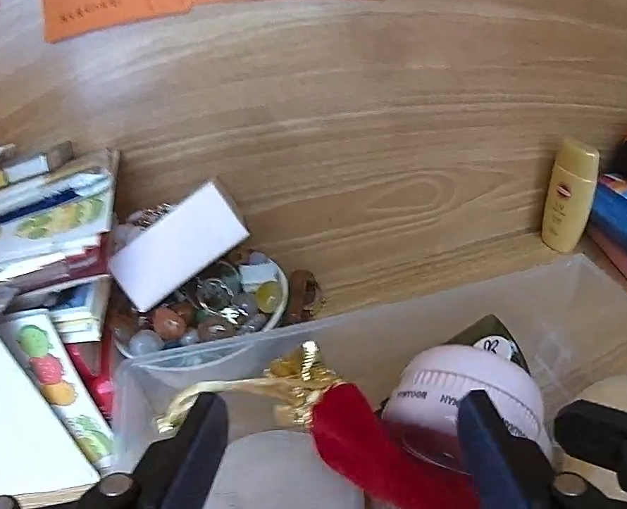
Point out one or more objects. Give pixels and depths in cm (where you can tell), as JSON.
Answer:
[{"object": "yellow bottle", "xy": [570, 196], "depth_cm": 32.3}, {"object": "white box", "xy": [179, 246], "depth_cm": 21.2}, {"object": "pink round timer", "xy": [448, 373], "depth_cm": 14.1}, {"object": "clear plastic bin", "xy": [592, 284]}]

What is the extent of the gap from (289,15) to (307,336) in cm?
18.8

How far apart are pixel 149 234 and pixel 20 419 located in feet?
0.380

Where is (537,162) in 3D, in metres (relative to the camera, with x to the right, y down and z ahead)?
(0.202, -0.087, 0.350)

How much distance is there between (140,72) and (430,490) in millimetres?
254

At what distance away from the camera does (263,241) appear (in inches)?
12.08

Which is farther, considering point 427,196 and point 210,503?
point 427,196

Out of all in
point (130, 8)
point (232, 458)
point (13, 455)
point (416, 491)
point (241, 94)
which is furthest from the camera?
point (241, 94)

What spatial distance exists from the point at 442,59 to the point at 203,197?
194mm

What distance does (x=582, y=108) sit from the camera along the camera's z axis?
33.2cm

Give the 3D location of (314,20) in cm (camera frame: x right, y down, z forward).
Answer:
(-0.2, -14.5, 24.1)

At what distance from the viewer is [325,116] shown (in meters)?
0.276

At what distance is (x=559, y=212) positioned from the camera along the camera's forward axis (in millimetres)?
339

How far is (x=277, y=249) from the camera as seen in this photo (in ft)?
1.028

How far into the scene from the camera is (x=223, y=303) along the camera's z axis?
0.229 metres

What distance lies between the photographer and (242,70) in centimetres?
24.5

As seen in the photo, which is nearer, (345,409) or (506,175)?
(345,409)

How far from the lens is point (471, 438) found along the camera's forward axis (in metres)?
0.093
